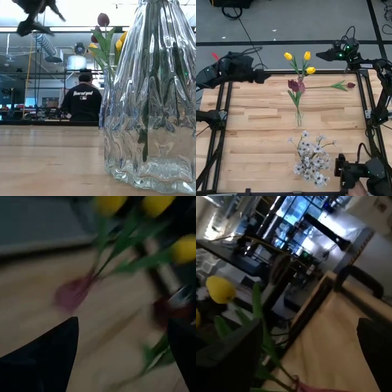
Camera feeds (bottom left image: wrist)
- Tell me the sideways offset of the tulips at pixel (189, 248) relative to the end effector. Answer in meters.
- right 0.113m
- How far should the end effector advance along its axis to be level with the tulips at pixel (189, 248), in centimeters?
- 17.9cm
